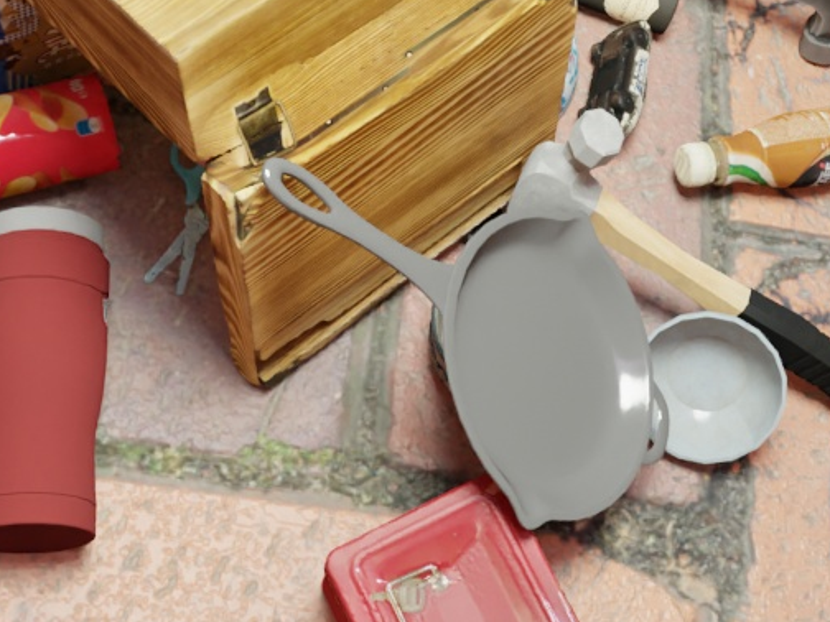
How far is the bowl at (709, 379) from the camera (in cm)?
103.7
